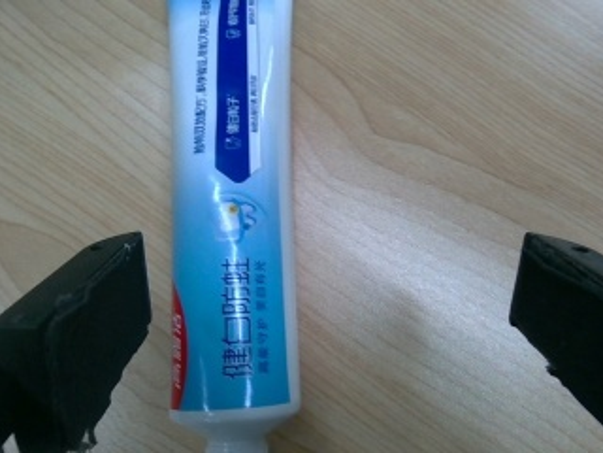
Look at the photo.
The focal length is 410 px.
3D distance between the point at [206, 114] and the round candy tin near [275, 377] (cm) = can't see any round candy tin
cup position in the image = not found
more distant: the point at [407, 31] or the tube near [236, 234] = point at [407, 31]
